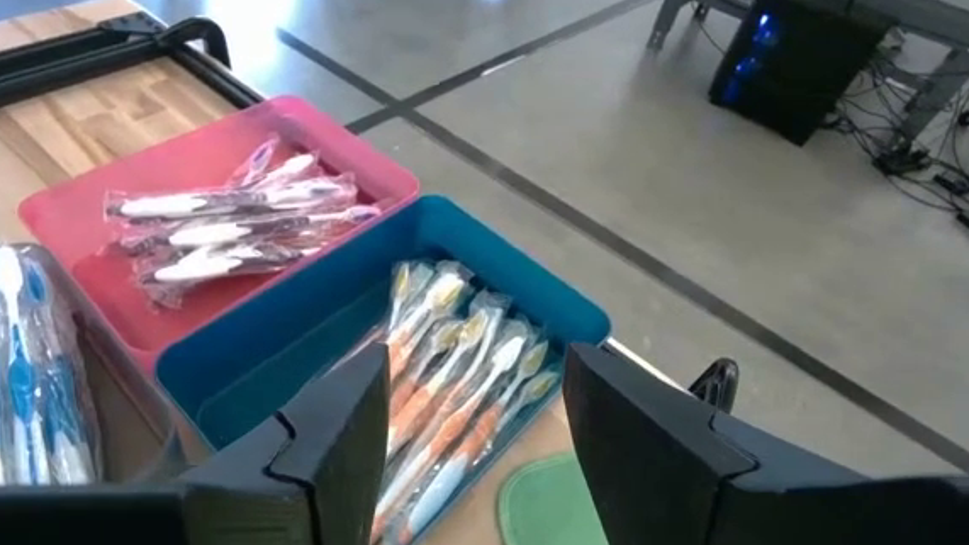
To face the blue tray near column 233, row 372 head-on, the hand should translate 15.6 cm to the left and 14.4 cm down.
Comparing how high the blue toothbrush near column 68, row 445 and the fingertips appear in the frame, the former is lower.
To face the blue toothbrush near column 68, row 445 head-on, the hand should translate 22.0 cm to the left and 14.3 cm down.
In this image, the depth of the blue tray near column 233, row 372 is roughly 39.1 cm.
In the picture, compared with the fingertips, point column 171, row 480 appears lower.
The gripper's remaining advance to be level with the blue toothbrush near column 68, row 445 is 16.2 cm.
